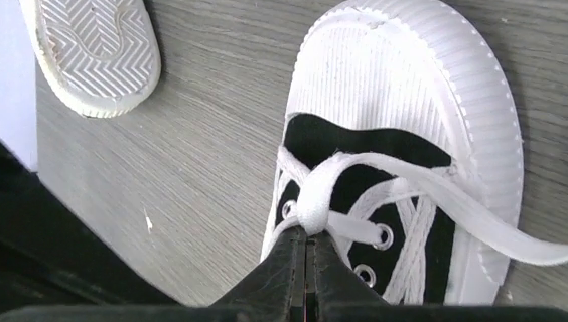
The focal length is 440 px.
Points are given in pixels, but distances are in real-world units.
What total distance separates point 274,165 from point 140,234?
200 millimetres

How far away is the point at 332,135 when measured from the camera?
16.4 cm

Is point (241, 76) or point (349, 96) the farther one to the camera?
point (241, 76)

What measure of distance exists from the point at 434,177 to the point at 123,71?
245 millimetres

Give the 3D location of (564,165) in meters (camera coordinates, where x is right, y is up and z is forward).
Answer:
(0.095, -0.001, 0.140)

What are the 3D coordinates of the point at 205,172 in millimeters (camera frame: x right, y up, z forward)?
(-53, -9, 307)

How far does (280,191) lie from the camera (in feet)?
0.58

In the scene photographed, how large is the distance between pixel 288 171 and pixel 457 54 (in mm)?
76

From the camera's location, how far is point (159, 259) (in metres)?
0.37

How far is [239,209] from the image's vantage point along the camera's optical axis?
28.2cm

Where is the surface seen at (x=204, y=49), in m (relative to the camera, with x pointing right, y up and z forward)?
(-0.051, 0.072, 0.292)

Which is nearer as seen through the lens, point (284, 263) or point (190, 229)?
point (284, 263)

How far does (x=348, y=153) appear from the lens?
0.16m

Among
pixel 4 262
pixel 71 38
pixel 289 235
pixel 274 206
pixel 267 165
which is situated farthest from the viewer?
pixel 71 38

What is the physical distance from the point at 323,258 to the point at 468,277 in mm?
60

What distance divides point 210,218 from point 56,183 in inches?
13.64

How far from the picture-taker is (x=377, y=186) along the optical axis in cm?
14.5

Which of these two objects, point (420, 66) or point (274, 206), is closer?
point (420, 66)

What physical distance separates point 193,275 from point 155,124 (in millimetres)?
122

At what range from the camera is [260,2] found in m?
0.25

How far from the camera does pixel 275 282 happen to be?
0.09 meters

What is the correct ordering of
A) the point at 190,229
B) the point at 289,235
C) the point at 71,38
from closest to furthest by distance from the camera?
the point at 289,235 → the point at 71,38 → the point at 190,229

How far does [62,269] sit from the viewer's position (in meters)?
0.10
